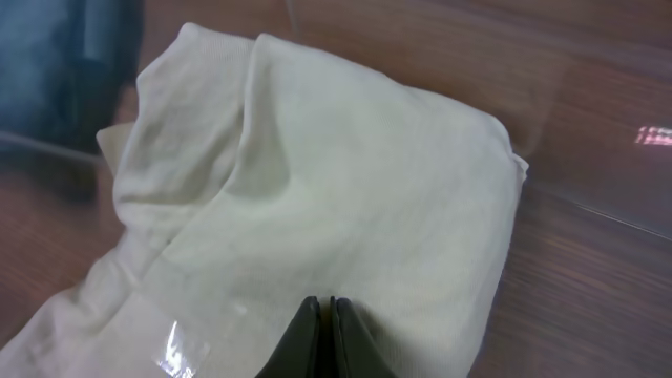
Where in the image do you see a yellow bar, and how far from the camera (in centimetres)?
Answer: No yellow bar in this image
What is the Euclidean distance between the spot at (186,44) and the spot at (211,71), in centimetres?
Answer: 1.4 cm
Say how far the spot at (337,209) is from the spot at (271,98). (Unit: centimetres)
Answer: 4.1 cm
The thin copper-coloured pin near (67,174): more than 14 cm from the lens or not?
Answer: Not found
